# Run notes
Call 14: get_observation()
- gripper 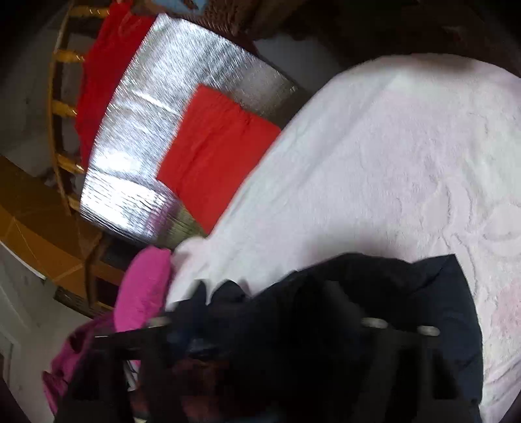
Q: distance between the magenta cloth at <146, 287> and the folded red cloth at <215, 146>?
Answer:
I'd say 46.8 centimeters.
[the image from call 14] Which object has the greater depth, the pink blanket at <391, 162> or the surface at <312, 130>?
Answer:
The surface at <312, 130>, it's more distant.
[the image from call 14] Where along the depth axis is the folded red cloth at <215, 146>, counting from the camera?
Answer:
That's 58.8 centimeters.
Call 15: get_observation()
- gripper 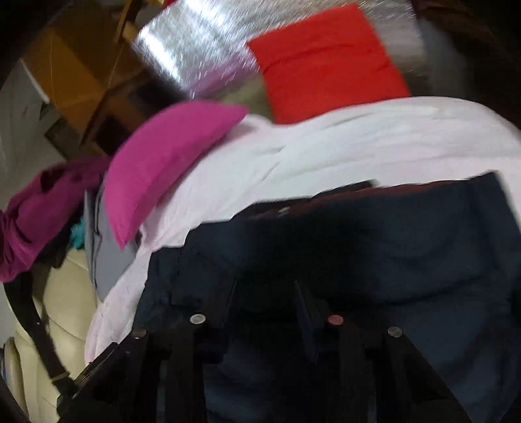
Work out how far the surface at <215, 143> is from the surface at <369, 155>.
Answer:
It comes to 34.5 centimeters.
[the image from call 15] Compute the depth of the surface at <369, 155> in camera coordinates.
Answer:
Its depth is about 26.6 centimeters.
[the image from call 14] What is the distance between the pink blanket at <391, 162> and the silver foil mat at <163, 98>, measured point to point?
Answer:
roughly 78.3 centimeters
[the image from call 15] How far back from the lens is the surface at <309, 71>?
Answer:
I'd estimate 42.7 centimeters.
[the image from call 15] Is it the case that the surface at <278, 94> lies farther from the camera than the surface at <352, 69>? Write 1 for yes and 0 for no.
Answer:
1
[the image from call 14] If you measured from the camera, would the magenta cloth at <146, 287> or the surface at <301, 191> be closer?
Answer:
The surface at <301, 191> is closer.
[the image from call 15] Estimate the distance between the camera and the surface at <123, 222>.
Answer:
The camera is 39.9 centimeters from the surface at <123, 222>.
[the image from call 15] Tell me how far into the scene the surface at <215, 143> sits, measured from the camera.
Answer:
I'd estimate 44.4 centimeters.
